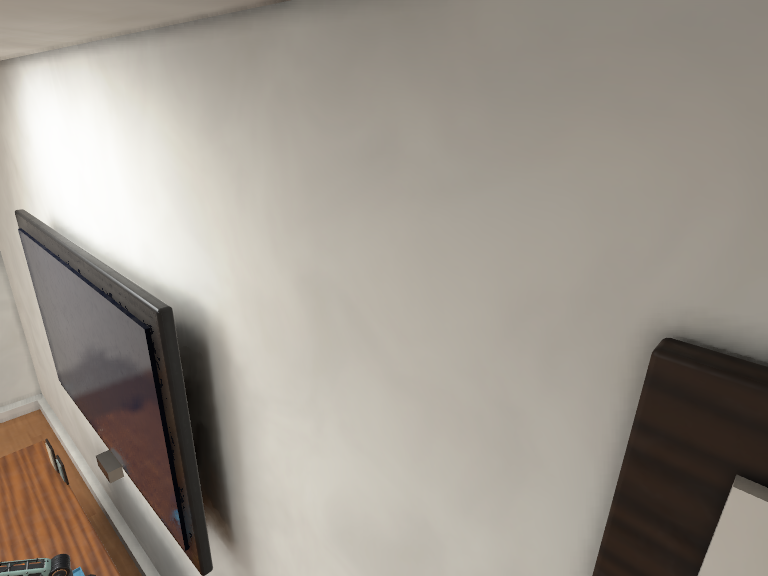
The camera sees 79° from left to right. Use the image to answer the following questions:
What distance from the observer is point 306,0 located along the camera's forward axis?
30.90 inches

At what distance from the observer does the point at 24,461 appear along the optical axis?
285.5cm

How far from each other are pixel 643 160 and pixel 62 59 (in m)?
2.014

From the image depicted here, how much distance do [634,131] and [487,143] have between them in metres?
0.181

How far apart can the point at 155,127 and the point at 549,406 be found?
1.260 meters

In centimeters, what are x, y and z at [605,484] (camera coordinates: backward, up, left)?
(-63.1, -26.8, -30.2)

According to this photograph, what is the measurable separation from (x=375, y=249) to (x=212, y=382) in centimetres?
94.1

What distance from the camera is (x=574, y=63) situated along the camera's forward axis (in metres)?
0.525

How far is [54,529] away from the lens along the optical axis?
2410 millimetres

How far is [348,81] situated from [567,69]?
369 mm

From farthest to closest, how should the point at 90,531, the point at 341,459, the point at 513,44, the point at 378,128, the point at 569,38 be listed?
the point at 90,531, the point at 341,459, the point at 378,128, the point at 513,44, the point at 569,38

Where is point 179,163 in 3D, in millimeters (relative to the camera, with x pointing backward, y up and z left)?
(-1264, 340, 558)

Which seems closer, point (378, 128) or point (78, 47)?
point (378, 128)

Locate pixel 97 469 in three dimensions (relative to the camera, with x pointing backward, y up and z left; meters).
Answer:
(-3.465, -1.358, 2.144)

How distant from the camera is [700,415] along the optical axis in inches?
18.60

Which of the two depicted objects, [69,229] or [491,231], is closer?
[491,231]

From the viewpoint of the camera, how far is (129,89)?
1365 millimetres

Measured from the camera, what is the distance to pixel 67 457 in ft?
12.861

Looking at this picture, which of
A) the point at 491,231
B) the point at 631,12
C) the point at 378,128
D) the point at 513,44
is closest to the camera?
the point at 631,12

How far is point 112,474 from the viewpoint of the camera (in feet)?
6.918

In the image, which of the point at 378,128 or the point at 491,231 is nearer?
the point at 491,231

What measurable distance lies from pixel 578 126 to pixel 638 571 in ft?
1.774

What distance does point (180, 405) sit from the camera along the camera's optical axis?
1.387 m
